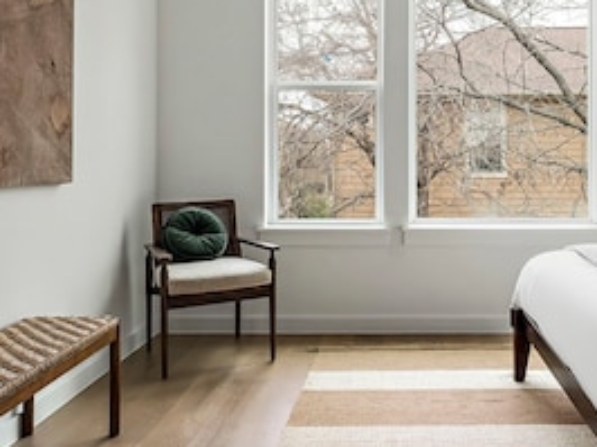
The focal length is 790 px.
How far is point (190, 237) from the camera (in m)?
4.18
